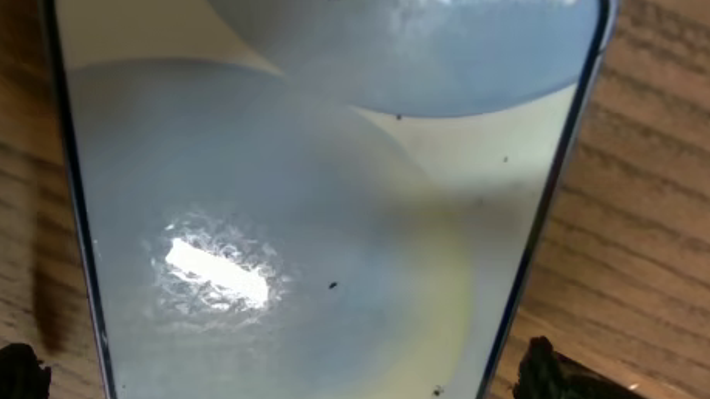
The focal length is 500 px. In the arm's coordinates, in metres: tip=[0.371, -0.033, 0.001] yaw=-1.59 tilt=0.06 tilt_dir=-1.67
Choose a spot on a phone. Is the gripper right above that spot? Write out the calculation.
Phone: pixel (324, 85)
Where the gripper would land: (280, 370)
Error right in the picture ≈ 0.006 m
Error up in the picture ≈ 0.055 m
Picture right, in the arm's axes = (cos(yaw), sin(yaw)) = (cos(-1.59), sin(-1.59)) = (-0.019, -1.000)
Picture up, in the arm's axes = (-sin(yaw), cos(yaw)) = (1.000, -0.019)
Move = error right × picture right + error up × picture up = 0.006 × (-0.019, -1.000) + 0.055 × (1.000, -0.019) = (0.055, -0.007) m
Goal = tip + move = (0.371, -0.033) + (0.055, -0.007) = (0.426, -0.040) m
Length of the move = √(0.055² + (-0.007)²) = 0.055 m
Lined up (within 0.02 m)? 0.055 ≥ 0.02, so no
